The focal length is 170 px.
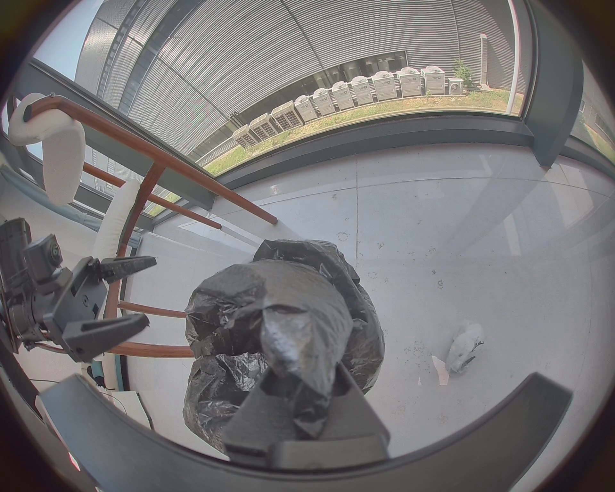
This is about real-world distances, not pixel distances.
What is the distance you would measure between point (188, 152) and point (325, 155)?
696mm

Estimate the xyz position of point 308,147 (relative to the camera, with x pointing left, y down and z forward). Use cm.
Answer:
(-0.6, -36.2, 54.9)

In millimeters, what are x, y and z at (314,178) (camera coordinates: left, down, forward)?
(-26, -238, 554)

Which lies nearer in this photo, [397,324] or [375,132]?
[397,324]

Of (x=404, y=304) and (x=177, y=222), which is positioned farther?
(x=177, y=222)

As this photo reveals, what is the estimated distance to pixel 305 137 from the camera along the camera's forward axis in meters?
0.564

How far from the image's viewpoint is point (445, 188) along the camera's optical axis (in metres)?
0.343

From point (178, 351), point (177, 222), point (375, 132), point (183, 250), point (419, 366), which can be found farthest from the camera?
point (177, 222)

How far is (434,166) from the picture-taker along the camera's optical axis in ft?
1.209

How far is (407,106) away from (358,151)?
22.7cm

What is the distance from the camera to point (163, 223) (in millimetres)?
1338

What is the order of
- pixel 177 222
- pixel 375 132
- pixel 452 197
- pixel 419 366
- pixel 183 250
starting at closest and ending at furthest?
pixel 419 366
pixel 452 197
pixel 375 132
pixel 183 250
pixel 177 222

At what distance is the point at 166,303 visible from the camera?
2.770 feet

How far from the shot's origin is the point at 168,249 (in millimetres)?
1055

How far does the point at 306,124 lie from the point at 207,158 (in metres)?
0.548

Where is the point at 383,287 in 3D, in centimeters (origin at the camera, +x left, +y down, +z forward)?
(-17.7, 9.4, 35.8)

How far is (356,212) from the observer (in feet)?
1.458

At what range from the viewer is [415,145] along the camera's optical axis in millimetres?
411

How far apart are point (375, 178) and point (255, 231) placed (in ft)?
1.476

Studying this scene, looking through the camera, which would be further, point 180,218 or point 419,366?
point 180,218

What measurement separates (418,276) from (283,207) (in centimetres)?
46.8

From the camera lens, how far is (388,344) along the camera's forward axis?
0.313m

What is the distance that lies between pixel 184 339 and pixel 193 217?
1.966ft
